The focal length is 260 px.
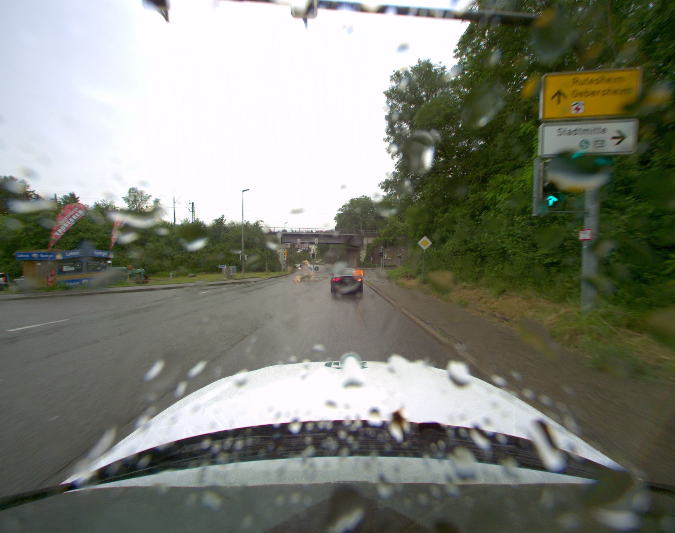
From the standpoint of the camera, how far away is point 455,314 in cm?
753

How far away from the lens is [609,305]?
16.2ft

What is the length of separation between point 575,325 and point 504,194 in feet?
20.3

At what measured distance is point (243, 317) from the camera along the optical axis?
7884mm

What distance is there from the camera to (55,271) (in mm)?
17936

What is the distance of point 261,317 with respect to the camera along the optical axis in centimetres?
781

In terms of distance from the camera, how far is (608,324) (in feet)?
14.5

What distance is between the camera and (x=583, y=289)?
484 cm

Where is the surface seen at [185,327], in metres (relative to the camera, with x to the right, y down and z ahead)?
(-3.82, 1.52, 6.59)

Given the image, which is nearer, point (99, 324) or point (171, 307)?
point (99, 324)

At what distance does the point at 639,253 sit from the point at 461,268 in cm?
580

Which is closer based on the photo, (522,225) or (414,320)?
(414,320)

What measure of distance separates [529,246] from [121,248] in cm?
5338

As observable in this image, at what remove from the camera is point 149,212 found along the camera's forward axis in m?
69.4

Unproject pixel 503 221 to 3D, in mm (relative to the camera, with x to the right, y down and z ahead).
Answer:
(5993, -1606, 9181)

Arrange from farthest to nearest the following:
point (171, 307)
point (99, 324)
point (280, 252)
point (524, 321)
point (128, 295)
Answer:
1. point (280, 252)
2. point (128, 295)
3. point (171, 307)
4. point (99, 324)
5. point (524, 321)

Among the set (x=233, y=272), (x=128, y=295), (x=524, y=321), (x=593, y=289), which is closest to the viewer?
(x=593, y=289)

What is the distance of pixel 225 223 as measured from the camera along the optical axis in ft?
175

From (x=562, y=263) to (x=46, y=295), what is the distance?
2439 cm

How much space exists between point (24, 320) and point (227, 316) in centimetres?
603

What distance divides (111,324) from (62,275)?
1709cm

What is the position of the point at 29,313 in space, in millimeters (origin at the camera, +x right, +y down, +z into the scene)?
(-10716, 1602, 9187)

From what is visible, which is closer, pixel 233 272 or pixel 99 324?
pixel 99 324
